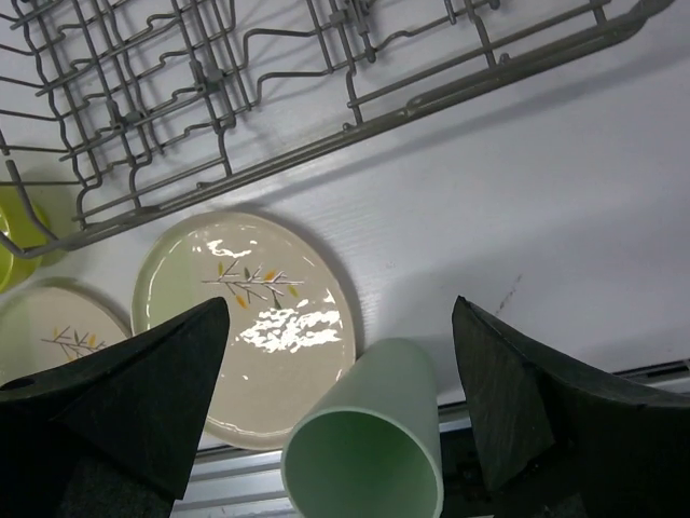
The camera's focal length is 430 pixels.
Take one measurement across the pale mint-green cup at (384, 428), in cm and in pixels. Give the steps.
True size ≈ 7.6 cm
Edges: (294, 428), (438, 428)
Size in pixels = 438 - 294 = 144 px
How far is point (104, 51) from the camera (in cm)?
34.6
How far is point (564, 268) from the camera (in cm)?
29.2
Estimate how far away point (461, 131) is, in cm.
29.2
